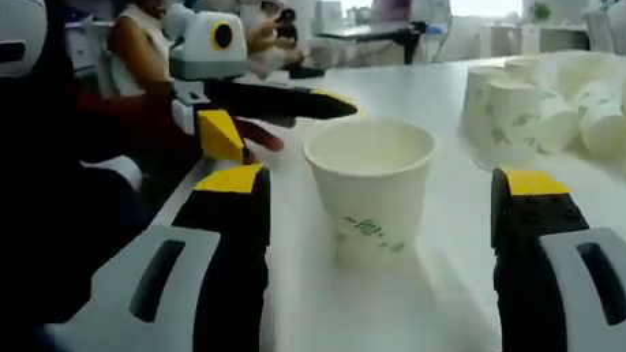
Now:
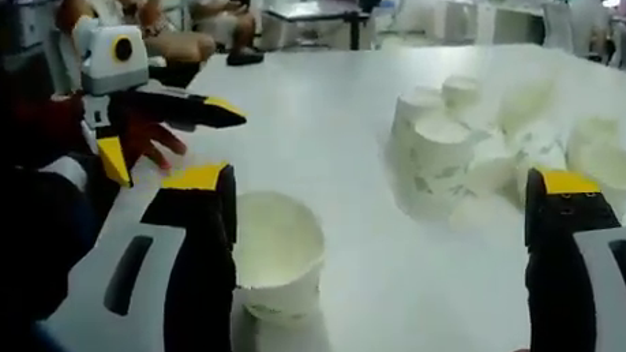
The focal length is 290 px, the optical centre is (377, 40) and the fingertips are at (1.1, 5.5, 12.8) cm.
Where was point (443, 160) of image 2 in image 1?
[517, 108]
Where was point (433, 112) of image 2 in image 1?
[500, 77]
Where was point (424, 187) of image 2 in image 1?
[502, 138]
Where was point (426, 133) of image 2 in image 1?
[498, 84]
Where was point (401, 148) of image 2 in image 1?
[475, 113]
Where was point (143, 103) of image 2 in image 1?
[239, 95]
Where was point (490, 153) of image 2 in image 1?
[556, 108]
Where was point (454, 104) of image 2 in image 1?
[516, 75]
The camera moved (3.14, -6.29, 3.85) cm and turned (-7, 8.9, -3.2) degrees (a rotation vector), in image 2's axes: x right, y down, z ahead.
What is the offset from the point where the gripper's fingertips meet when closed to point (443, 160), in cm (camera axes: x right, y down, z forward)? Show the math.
Same point in image 1: (517, 108)
Lens distortion: large, but it has little effect on this depth
Without the rotation = (517, 108) rotated by (7, -8.9, 3.2) degrees = (460, 74)
Shift in y = 74 − 160 = -86 px
Pixels from centre = 74 − 40 = 34 px
Depth = (focal length × move down − pixels from centre × move ahead) ÷ shift = (290 × (-6.29) − 34 × 3.85) ÷ (-86) = (-1824.1 − 130.9) ÷ (-86) = -1955 ÷ (-86) = 22.7 cm
Right of the camera ≈ 5.6 cm
Down from the camera ≈ 10.2 cm
From the fingertips = (right, down, depth) − fingertips = (5.6, 10.2, 22.7) − (1.1, 5.5, 12.8) = (4.5, 4.7, 9.9) cm
If I closed now, would that point be between the fingertips? no
